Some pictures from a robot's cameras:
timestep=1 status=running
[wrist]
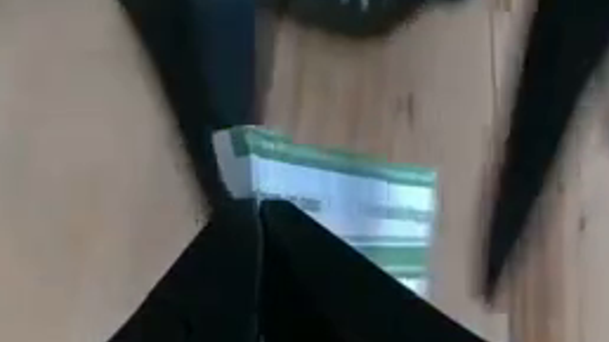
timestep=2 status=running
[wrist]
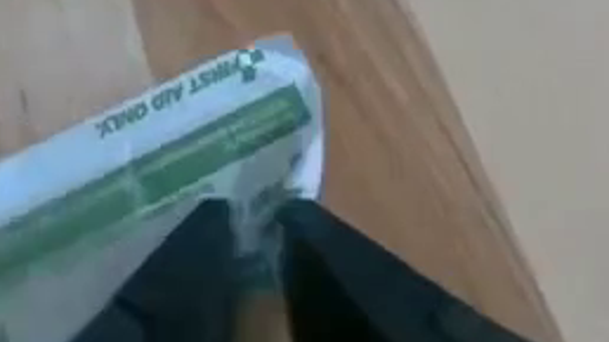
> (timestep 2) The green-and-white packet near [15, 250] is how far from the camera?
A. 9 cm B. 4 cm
A
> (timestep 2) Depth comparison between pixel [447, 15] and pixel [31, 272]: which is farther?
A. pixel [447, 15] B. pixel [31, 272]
A
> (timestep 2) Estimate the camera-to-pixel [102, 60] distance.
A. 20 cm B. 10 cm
B
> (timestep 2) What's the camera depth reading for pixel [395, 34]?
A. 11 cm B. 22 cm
A
